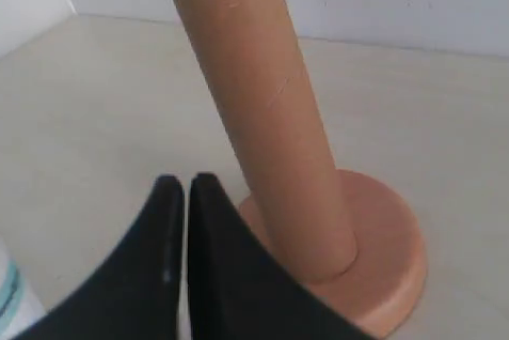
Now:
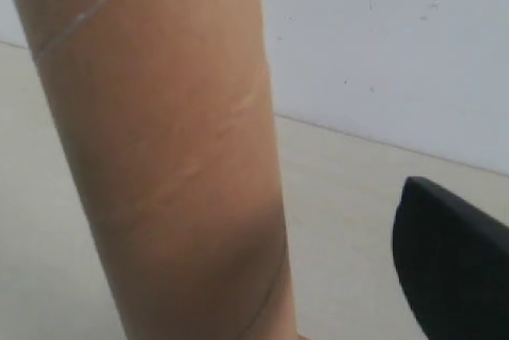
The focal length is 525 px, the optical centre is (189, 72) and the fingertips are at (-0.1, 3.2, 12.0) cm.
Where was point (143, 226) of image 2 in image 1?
[216, 37]
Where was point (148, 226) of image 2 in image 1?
[219, 36]
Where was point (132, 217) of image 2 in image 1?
[211, 32]
